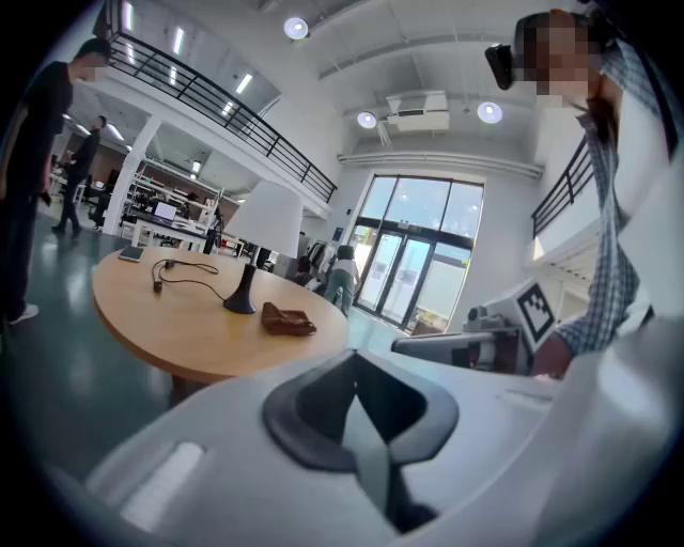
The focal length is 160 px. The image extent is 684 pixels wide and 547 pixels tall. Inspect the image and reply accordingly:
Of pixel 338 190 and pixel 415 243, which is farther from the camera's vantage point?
pixel 338 190

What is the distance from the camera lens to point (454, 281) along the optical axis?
309.4cm

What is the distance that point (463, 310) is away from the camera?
264.2 centimetres

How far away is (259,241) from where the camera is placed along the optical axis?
1.065 feet

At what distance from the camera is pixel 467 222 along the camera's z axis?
3.12 meters

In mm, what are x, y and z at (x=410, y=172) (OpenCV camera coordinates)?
(1722, -2743, 3878)

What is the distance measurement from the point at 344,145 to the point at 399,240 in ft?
11.59

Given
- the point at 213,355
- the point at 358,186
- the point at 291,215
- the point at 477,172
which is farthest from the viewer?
the point at 358,186

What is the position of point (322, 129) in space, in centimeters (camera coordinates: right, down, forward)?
(-74.0, -399.5, 362.8)

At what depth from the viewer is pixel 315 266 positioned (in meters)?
4.52

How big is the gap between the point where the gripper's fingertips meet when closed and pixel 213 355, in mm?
266

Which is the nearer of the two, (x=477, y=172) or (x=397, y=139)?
(x=477, y=172)

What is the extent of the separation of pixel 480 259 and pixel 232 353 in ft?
12.24

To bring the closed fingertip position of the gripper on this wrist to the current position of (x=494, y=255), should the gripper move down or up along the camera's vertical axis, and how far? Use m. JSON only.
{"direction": "up", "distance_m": 0.360}

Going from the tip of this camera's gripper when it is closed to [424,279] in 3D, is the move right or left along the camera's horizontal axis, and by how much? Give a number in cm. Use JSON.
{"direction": "right", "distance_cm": 171.2}

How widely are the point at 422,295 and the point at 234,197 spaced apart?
21.271ft

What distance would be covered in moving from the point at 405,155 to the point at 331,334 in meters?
4.79

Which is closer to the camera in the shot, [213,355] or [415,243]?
[213,355]

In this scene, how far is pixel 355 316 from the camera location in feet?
10.73

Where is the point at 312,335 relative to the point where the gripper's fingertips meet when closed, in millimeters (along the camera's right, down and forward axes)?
(-108, 127, 316)

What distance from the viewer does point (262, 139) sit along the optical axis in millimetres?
2873

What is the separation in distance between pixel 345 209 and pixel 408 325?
11.624ft

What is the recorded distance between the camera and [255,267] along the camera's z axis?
0.41 m

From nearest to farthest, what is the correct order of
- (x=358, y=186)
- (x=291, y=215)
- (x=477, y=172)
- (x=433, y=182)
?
(x=291, y=215)
(x=477, y=172)
(x=433, y=182)
(x=358, y=186)

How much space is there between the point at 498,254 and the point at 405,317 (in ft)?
7.75

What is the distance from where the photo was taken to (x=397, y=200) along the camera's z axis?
13.479 feet

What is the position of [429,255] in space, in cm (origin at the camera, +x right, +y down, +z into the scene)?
(186.4, -36.3, 349.1)
